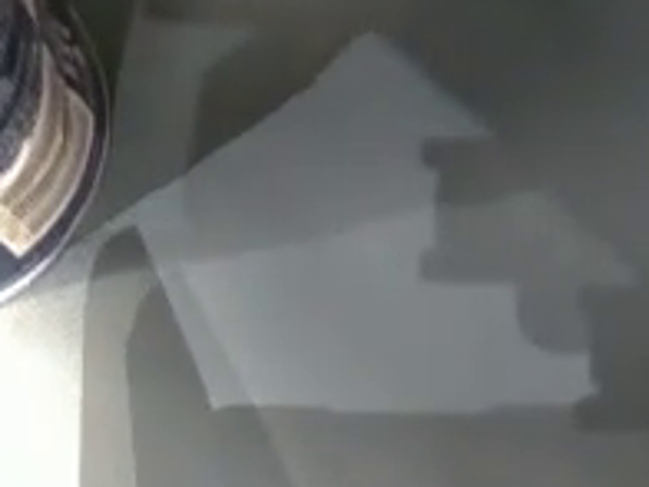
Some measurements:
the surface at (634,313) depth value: 0.21 metres.
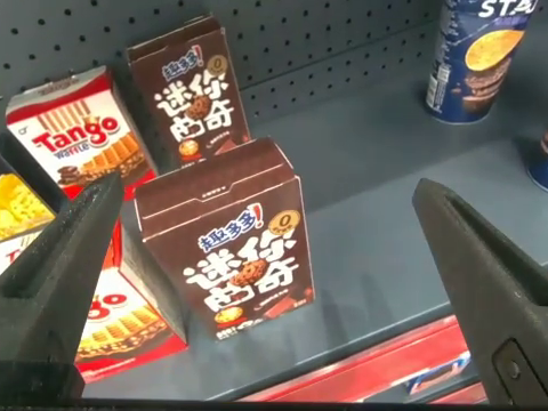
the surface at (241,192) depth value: 0.21 metres.
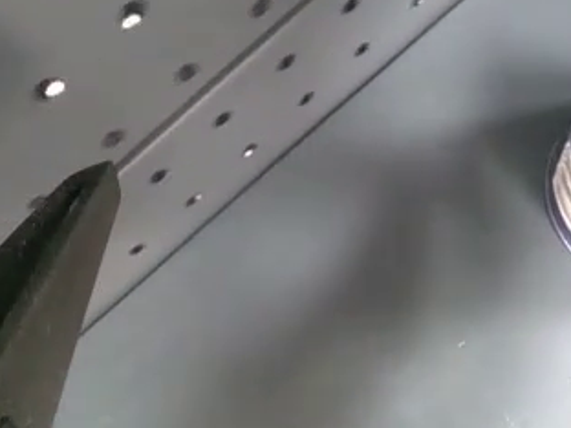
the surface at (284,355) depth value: 0.20 metres.
